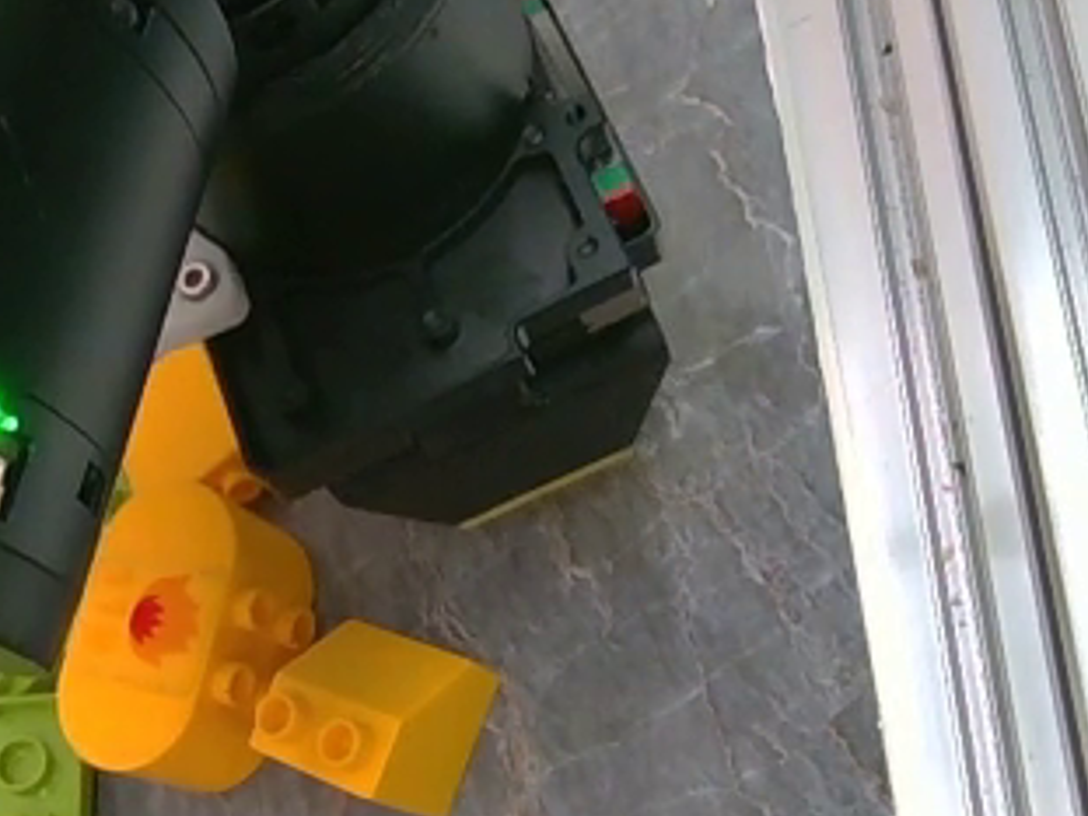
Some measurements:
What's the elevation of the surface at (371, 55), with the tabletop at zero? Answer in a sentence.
Relative to the tabletop, the height of the surface at (371, 55) is 128mm.
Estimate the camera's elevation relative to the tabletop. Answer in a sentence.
The camera is 240mm above the tabletop.
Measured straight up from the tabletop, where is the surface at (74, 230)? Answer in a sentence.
Relative to the tabletop, the height of the surface at (74, 230) is 173mm.
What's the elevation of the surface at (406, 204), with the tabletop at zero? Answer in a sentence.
Relative to the tabletop, the height of the surface at (406, 204) is 103mm.
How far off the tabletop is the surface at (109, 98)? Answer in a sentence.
The surface at (109, 98) is 174mm above the tabletop.
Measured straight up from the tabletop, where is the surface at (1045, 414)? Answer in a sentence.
Measured up from the tabletop, the surface at (1045, 414) is at 0mm.
